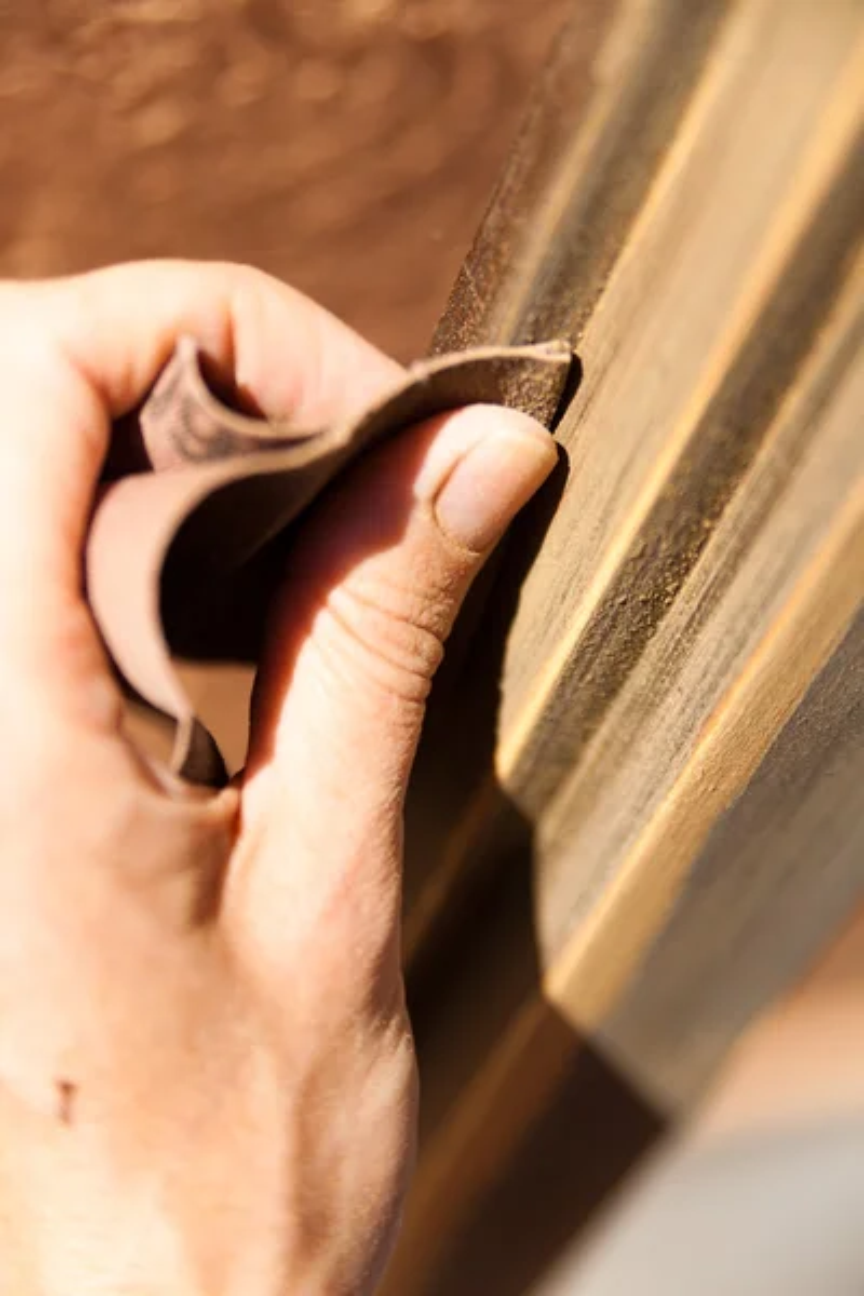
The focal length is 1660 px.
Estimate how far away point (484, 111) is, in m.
0.260
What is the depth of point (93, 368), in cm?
24.0
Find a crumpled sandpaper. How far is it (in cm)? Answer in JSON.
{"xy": [247, 513], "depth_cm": 22.0}
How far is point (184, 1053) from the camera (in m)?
0.249
